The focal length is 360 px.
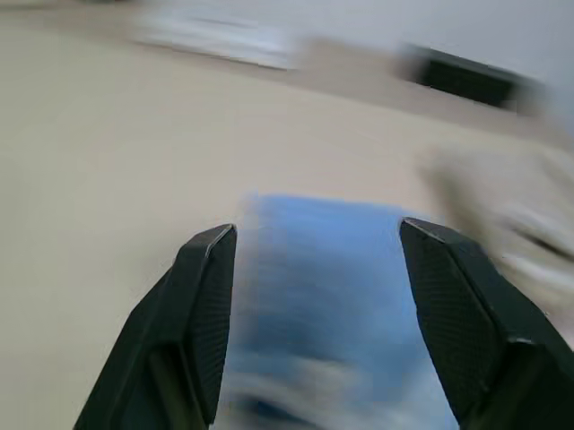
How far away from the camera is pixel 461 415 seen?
0.068 m

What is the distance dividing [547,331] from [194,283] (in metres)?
0.063

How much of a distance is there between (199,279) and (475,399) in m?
0.056

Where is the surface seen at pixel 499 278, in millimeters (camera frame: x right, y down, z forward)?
(42, 12, 68)

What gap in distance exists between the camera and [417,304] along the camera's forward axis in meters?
0.090

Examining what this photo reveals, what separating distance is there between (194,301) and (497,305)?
0.176 ft

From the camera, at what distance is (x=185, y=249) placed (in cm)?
7.7

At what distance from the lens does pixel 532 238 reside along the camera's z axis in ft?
0.742

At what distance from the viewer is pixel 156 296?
0.221 feet

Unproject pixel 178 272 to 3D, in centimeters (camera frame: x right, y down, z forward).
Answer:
(-2.1, 1.2, 7.1)

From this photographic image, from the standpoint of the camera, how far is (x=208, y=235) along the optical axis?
0.279ft

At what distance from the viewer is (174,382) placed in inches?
2.41

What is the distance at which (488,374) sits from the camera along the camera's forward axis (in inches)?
2.42

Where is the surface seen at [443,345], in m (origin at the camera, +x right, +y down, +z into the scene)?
(0.034, 0.028, 0.075)

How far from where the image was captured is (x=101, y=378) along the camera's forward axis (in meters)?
0.058
